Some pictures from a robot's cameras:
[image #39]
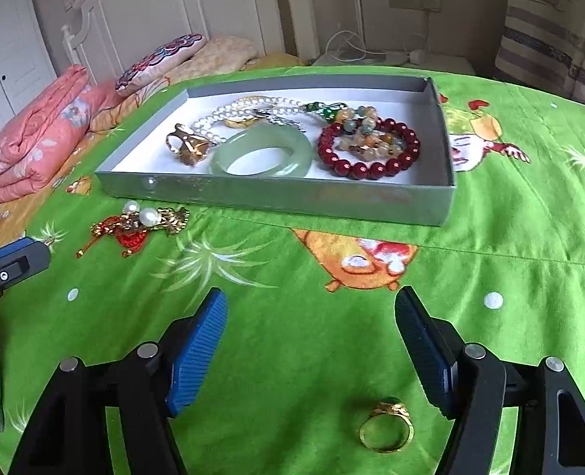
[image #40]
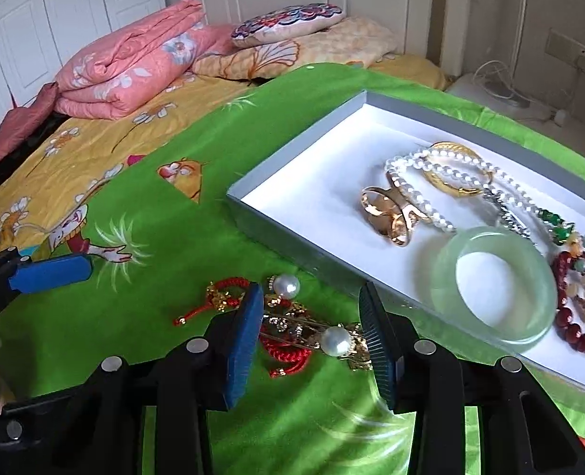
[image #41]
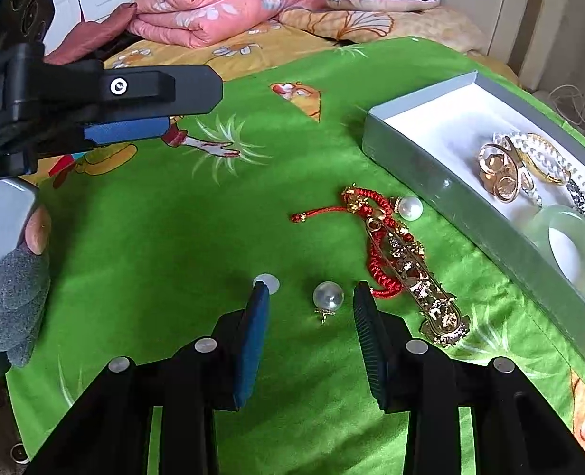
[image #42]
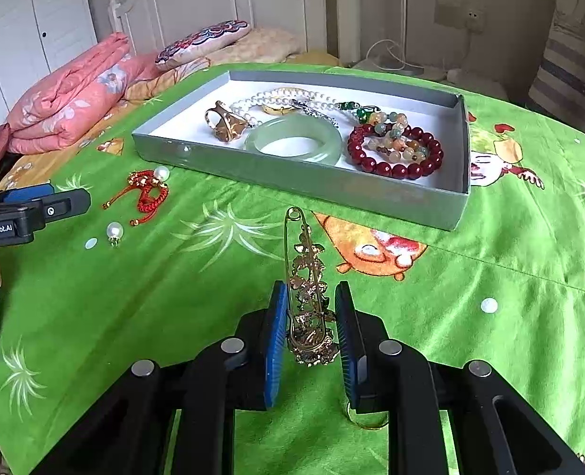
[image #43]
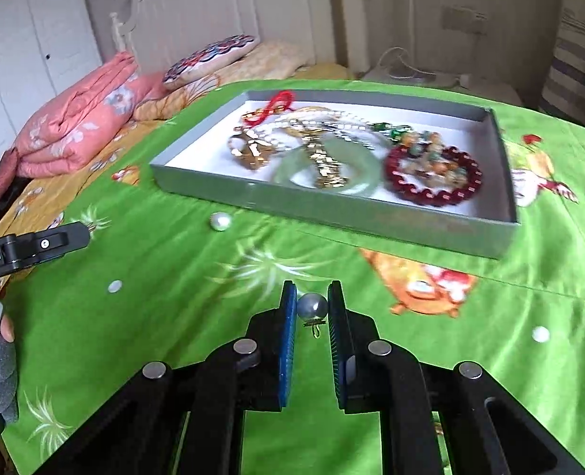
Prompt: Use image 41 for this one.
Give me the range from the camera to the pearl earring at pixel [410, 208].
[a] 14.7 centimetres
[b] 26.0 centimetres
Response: [a]

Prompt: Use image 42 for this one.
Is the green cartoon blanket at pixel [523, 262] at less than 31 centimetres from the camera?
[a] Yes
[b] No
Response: [a]

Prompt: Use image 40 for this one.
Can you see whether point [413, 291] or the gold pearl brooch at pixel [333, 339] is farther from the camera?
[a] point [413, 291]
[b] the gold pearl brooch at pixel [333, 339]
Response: [a]

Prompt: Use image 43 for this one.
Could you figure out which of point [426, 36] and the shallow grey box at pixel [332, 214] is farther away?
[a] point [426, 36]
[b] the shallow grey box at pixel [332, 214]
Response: [a]

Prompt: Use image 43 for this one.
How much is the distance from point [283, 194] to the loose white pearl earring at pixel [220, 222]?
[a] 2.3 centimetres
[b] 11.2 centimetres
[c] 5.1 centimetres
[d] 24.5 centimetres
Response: [c]

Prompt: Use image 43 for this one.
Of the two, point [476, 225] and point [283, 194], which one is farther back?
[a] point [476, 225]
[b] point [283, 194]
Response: [b]

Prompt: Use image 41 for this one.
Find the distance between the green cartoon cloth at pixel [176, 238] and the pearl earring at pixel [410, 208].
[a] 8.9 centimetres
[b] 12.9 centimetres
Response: [b]

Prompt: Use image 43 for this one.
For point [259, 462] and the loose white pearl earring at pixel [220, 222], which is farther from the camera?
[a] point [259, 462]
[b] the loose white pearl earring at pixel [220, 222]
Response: [b]

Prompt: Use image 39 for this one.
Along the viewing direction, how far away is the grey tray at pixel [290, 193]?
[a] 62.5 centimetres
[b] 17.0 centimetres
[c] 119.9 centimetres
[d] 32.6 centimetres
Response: [b]

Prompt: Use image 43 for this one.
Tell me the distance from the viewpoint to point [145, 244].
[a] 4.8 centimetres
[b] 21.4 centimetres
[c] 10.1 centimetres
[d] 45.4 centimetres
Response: [b]

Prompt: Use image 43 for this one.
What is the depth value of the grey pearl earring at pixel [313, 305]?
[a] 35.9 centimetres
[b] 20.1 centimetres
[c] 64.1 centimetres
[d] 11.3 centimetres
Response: [d]

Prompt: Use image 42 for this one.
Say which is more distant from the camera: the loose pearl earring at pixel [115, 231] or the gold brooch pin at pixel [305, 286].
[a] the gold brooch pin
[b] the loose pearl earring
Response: [b]

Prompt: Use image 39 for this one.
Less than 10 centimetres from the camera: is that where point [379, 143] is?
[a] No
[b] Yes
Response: [a]

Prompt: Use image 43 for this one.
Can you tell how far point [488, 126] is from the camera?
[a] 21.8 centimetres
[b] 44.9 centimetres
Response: [a]

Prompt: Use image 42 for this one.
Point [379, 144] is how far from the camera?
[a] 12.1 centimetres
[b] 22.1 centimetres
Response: [b]

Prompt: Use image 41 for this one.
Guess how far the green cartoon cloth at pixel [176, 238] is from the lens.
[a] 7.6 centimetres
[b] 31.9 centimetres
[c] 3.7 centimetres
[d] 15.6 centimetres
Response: [d]

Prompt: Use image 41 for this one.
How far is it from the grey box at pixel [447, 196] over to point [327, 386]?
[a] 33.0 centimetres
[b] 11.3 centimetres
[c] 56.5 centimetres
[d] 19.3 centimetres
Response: [b]

